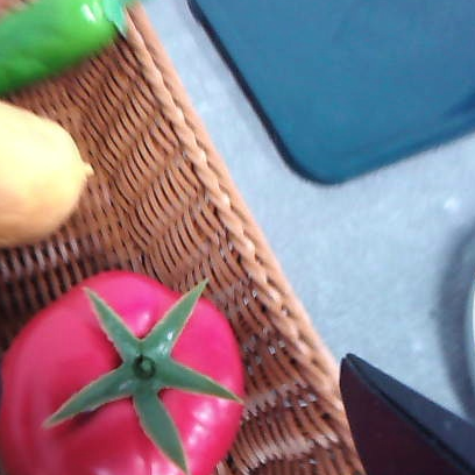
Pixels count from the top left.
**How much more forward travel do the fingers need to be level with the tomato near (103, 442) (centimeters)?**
1.3 cm

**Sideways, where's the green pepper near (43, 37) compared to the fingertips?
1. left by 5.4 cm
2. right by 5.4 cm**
1

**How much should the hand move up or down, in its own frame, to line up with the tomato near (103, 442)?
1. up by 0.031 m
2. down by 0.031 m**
2

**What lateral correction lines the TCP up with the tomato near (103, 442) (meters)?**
left by 0.020 m

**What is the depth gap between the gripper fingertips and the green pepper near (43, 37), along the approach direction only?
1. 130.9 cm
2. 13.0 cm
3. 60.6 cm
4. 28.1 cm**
2

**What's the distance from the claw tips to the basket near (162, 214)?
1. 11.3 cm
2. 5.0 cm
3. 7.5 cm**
1

